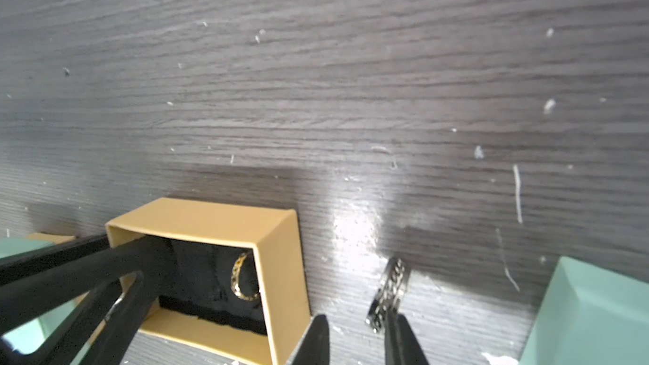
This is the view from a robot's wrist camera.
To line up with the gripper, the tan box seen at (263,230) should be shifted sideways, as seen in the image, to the right.
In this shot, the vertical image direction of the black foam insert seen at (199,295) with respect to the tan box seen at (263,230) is down.
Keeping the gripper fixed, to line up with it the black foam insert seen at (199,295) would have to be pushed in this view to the right.
